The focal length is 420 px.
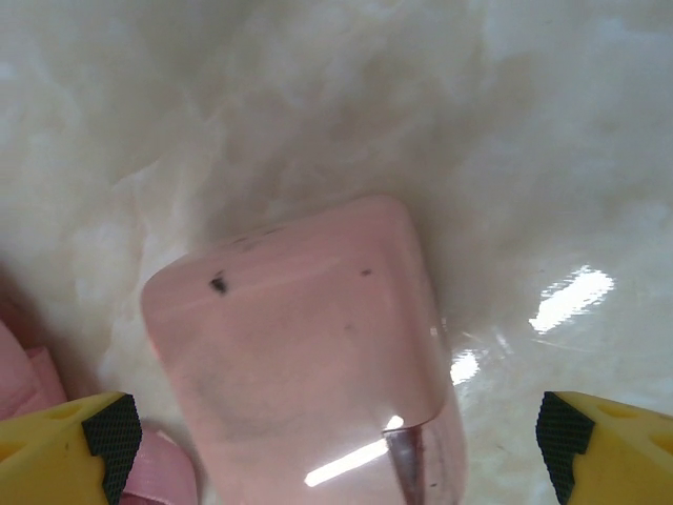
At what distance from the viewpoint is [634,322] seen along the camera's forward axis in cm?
12.7

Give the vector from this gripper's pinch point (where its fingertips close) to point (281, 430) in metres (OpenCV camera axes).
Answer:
(-0.013, 0.005, 0.002)

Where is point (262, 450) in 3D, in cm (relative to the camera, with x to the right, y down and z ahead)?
(-1.8, 4.6, 9.8)

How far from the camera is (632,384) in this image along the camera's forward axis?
133 millimetres

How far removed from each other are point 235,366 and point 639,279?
0.119 meters

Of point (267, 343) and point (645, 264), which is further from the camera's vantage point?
point (645, 264)

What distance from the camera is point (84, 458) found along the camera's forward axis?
0.250 feet

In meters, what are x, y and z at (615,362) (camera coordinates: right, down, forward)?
(0.090, 0.034, 0.131)

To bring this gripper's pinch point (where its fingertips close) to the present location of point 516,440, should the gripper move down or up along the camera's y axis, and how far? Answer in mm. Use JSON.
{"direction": "down", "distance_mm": 30}

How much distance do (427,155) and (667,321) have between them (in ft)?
0.292

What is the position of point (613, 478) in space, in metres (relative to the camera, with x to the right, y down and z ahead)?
(0.047, 0.038, 0.070)

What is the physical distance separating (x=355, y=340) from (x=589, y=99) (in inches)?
3.65

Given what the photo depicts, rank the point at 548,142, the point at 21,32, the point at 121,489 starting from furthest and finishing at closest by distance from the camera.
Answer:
the point at 21,32 > the point at 548,142 > the point at 121,489

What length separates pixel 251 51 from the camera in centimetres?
12.6

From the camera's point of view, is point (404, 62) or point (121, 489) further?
point (404, 62)

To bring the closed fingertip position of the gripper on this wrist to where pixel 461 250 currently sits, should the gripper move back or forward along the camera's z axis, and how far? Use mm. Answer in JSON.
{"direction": "forward", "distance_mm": 37}

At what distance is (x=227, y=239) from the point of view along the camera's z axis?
145 mm

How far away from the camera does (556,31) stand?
4.30 inches

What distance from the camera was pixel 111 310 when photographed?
0.537 feet

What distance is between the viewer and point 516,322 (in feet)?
0.440

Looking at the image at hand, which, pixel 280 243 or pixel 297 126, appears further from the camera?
pixel 297 126

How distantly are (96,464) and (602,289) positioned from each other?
0.140 meters

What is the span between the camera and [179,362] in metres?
0.096

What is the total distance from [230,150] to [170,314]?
0.064 m

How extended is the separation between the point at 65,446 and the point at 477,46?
13.3cm

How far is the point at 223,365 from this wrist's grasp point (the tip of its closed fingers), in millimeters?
28

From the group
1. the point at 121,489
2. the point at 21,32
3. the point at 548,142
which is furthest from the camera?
the point at 21,32
